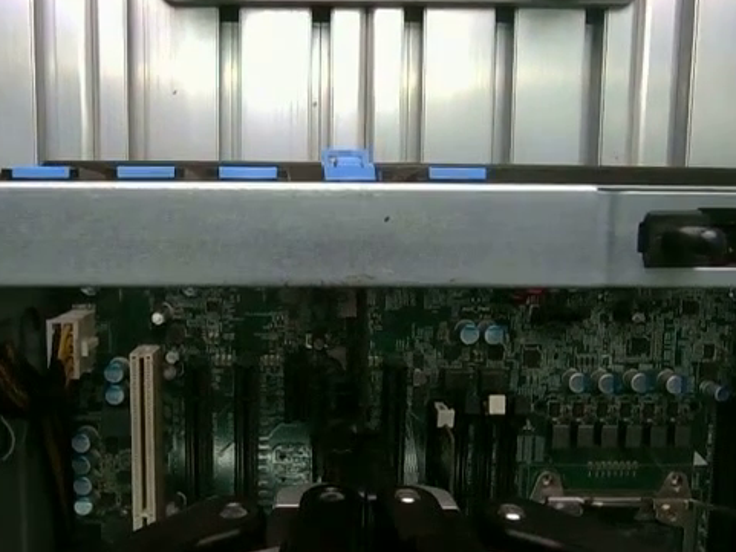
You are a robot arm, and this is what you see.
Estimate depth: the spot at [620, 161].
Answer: It's 27.4 cm away.
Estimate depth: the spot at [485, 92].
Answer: It's 26.6 cm away.
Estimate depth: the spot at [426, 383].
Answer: It's 25.5 cm away.
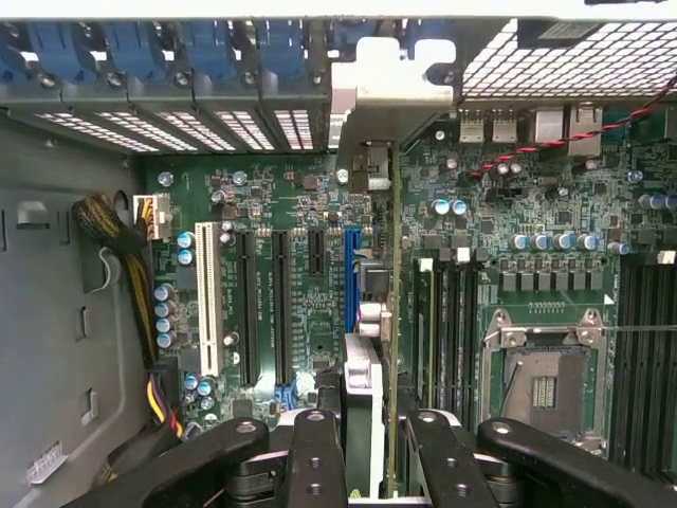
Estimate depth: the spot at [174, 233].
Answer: It's 23.7 cm away.
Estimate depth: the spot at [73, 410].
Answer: It's 17.6 cm away.
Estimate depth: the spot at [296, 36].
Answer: It's 11.4 cm away.
